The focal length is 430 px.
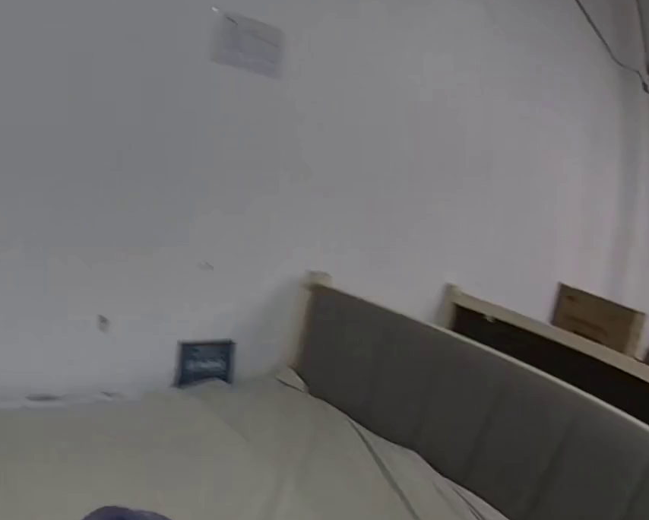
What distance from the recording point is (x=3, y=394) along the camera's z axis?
0.806m

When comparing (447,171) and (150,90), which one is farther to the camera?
(447,171)

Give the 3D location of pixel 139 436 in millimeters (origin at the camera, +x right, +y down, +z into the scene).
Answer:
(-372, 366, 784)

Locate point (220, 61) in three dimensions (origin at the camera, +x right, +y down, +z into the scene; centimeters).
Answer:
(-23.9, -54.5, 109.8)

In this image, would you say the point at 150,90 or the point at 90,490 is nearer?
the point at 90,490

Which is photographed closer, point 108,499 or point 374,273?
point 108,499

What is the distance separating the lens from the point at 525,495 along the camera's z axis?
70.7cm

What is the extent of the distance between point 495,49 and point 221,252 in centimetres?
180.4

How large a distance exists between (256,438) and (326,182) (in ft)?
2.713

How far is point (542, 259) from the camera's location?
270.8 centimetres

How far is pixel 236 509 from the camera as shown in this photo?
0.627 meters

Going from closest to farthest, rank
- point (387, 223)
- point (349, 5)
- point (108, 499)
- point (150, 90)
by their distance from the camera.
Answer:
point (108, 499), point (150, 90), point (349, 5), point (387, 223)

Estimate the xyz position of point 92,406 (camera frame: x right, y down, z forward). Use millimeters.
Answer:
(-534, 340, 866)

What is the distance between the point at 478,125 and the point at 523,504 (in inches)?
65.36

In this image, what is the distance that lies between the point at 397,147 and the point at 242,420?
111.5 cm

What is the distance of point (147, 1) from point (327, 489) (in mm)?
1193

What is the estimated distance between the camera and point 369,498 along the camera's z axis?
739mm

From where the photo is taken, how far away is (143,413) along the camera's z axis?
2.920 ft

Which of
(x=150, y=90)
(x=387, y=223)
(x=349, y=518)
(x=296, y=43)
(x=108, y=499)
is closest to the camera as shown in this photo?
(x=108, y=499)

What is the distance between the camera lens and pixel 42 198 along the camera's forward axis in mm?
838

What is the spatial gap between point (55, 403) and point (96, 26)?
93.6cm

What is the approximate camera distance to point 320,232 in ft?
4.630

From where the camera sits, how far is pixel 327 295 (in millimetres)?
1241
